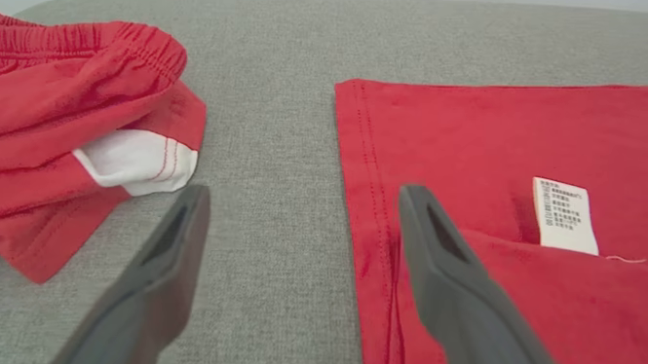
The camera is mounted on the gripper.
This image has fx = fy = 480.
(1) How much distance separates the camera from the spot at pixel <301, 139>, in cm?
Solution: 24.2 centimetres.
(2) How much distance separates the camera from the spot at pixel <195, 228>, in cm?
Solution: 9.4 centimetres.
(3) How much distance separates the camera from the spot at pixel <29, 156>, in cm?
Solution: 18.1 centimetres.
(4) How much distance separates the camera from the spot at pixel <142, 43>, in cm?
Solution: 19.1 centimetres.
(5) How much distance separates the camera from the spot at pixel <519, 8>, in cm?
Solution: 39.1 centimetres.
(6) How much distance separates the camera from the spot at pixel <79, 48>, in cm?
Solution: 20.4 centimetres.
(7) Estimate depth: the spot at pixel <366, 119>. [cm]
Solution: 25.1 centimetres.
